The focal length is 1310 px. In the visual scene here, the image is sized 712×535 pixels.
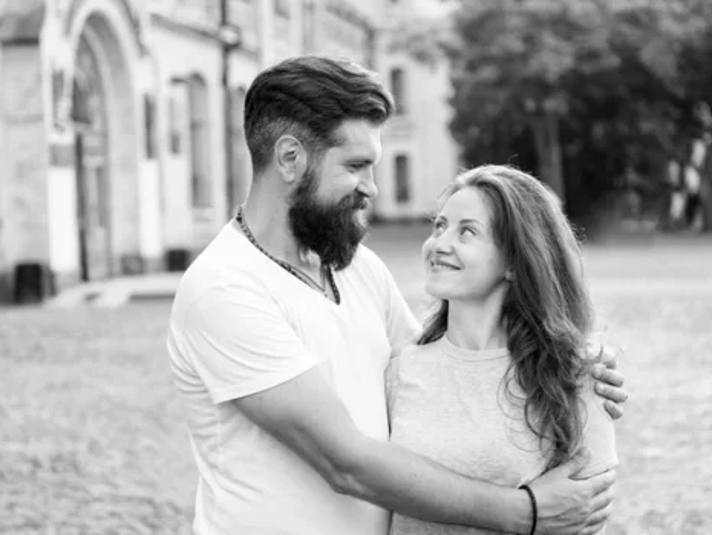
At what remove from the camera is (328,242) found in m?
2.74

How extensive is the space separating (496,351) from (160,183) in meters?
22.8

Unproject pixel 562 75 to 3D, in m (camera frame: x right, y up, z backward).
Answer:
(6.01, 5.57, -38.25)

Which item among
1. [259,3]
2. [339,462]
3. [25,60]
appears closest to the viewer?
[339,462]

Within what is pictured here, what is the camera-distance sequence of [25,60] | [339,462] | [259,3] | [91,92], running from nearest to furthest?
[339,462] → [25,60] → [91,92] → [259,3]

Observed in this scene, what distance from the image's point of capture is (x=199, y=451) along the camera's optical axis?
277 cm

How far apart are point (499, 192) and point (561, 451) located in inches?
21.9

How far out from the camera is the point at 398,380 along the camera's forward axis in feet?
9.34

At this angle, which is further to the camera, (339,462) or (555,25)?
(555,25)

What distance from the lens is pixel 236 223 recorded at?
2.82 meters

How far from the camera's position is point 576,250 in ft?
9.41

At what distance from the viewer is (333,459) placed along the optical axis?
2.50m

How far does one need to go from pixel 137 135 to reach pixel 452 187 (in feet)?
70.3

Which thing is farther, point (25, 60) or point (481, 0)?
point (481, 0)

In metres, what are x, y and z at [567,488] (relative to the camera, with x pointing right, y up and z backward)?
(0.42, -0.44, -2.63)

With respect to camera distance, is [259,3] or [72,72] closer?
[72,72]

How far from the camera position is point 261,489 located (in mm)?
2632

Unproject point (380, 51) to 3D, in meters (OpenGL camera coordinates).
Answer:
(1.08, 9.50, -57.72)

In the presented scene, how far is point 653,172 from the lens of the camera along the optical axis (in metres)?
47.8

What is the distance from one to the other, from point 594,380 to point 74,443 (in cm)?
611

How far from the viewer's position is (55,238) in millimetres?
19801

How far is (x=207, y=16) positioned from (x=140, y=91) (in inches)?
179

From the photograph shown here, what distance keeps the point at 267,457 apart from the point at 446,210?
665 mm
